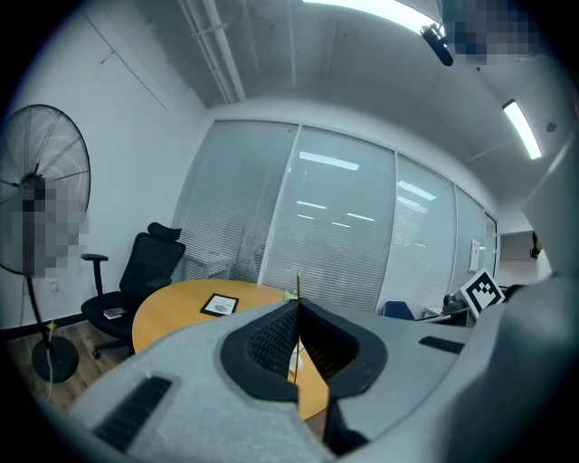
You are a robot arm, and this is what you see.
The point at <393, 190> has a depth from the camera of 1143 mm.
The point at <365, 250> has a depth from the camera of 1103 mm.
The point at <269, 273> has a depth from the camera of 1118 mm.
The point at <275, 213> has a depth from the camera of 1144 mm.
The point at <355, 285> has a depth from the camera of 1078 mm.
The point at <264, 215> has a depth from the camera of 1171 mm.
